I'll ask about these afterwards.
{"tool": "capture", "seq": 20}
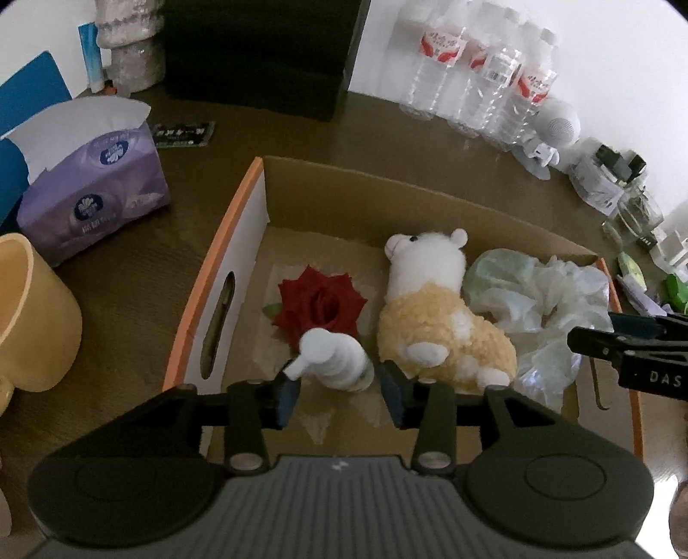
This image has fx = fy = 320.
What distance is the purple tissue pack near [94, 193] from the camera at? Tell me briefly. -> Maybe 18.5 centimeters.
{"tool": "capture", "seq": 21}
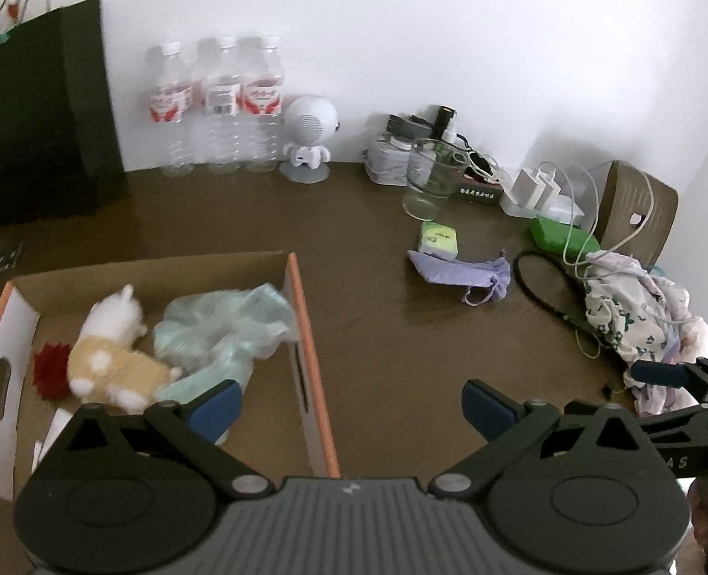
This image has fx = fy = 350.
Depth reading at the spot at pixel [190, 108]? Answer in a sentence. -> I'd estimate 42.7 centimeters.
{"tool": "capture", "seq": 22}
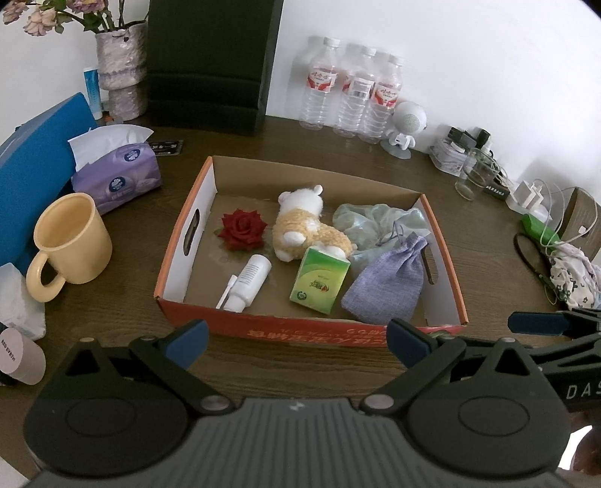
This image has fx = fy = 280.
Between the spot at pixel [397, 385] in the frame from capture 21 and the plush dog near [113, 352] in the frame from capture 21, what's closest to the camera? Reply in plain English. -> Looks like the plush dog near [113, 352] in the frame from capture 21.
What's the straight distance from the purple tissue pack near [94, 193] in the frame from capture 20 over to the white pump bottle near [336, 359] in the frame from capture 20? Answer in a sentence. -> They're about 22.0 centimeters apart.
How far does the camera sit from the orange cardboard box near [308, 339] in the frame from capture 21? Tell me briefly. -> 26.4 centimeters from the camera.
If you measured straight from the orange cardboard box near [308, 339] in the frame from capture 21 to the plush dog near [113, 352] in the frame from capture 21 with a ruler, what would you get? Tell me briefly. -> 17.0 centimeters
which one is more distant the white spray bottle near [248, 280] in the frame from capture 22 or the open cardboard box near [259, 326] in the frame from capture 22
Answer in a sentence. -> The farther one is the white spray bottle.
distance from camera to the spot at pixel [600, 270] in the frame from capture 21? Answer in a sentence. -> Its depth is about 45.0 centimeters.
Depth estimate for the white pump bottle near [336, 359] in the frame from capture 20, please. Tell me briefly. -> Somewhere near 13.2 centimeters.
